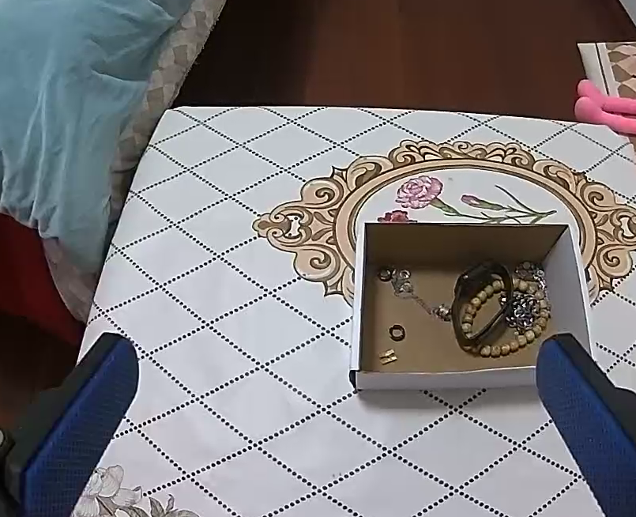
Q1. I want to know how far the point at (39, 428) is from the point at (334, 26). Answer in inches.
A1. 54.6 inches

Q2. Is the point at (39, 428) at a shallower depth than the point at (304, 435)? Return a boolean.
A2. true

Q3. Estimate the camera's range to the point at (372, 485). Answer in inches.
A3. 13.9 inches

Q4. How far is the point at (48, 357) to the point at (272, 511)? Answer in inches.
A4. 29.0 inches

